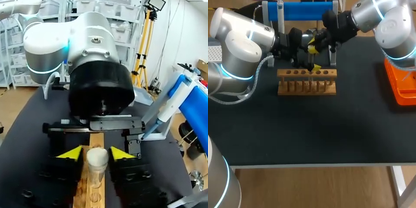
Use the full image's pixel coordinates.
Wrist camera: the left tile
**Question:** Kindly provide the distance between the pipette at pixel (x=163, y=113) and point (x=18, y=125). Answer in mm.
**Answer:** 496 mm

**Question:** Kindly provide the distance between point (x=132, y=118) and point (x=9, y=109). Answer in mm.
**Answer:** 2015 mm

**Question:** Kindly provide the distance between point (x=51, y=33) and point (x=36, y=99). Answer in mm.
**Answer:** 418 mm

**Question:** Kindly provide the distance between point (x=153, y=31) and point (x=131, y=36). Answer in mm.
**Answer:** 579 mm

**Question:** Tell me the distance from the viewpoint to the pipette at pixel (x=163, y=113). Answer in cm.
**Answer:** 23 cm

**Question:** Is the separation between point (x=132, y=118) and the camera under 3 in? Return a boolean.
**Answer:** false

